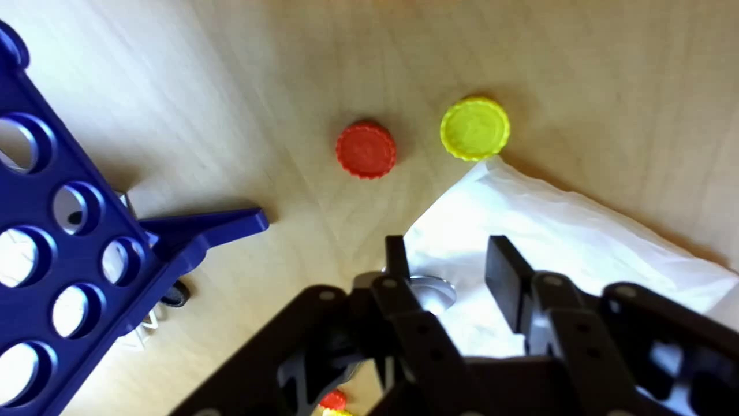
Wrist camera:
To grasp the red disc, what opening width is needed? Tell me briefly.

It measures about 32 millimetres.

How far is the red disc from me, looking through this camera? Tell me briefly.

Estimated at 222 millimetres.

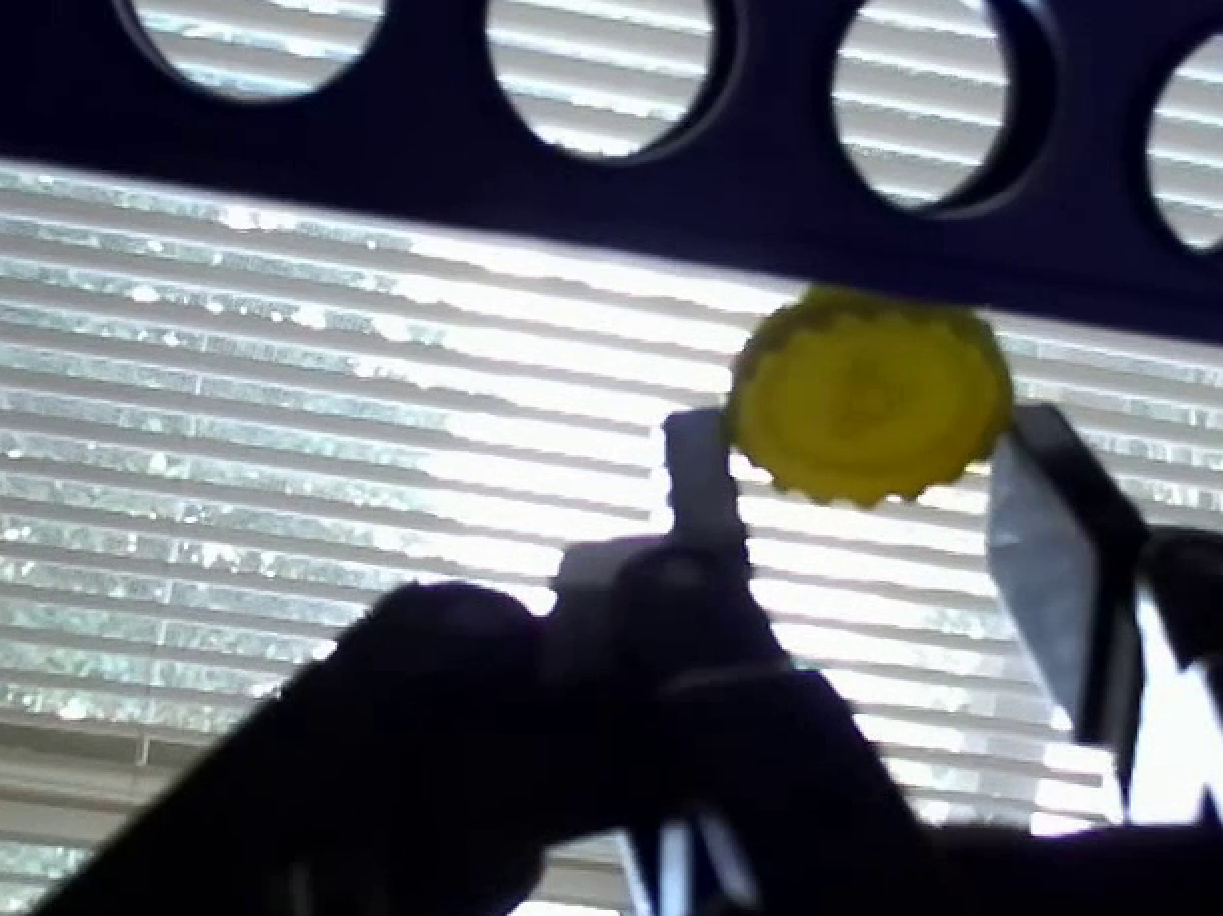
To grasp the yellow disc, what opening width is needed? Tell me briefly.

It measures about 31 millimetres.

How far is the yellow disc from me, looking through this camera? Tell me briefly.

Estimated at 162 millimetres.

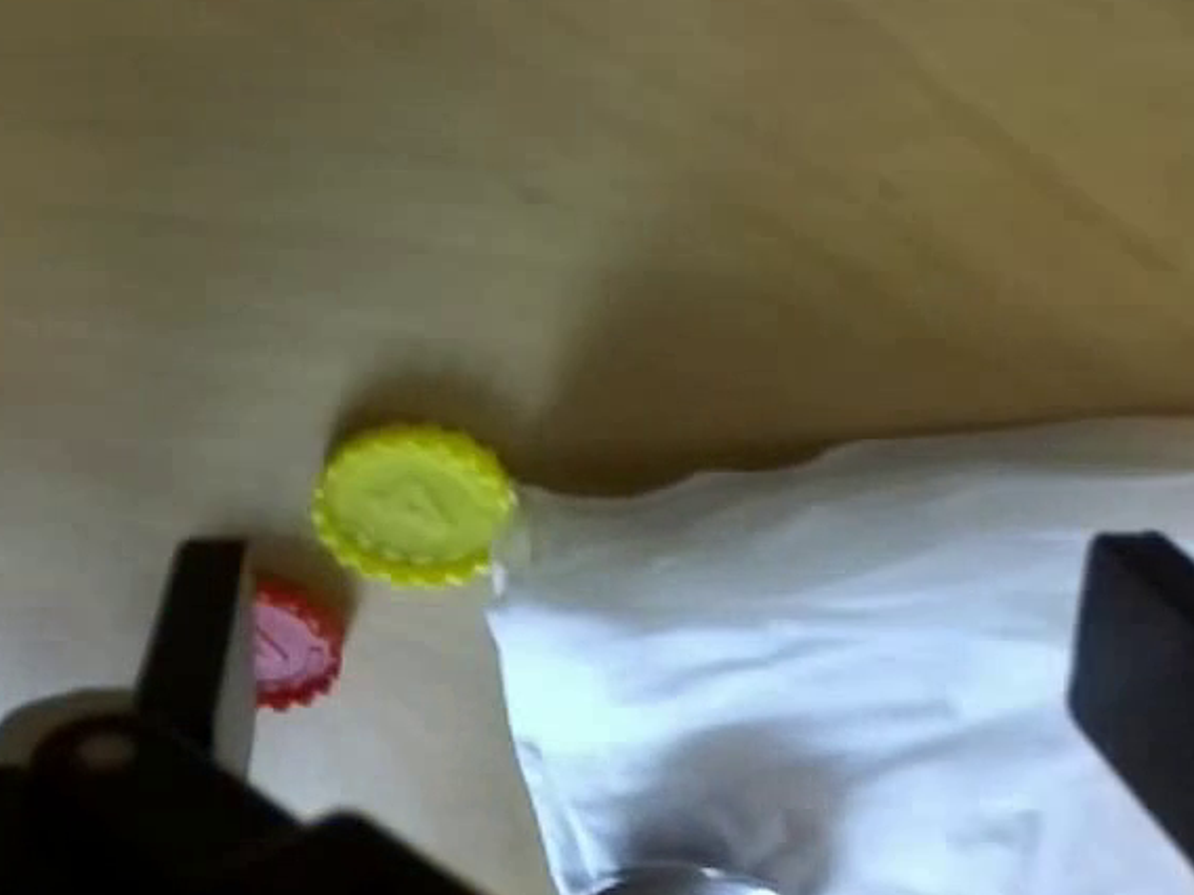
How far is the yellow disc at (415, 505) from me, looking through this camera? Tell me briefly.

Estimated at 245 millimetres.

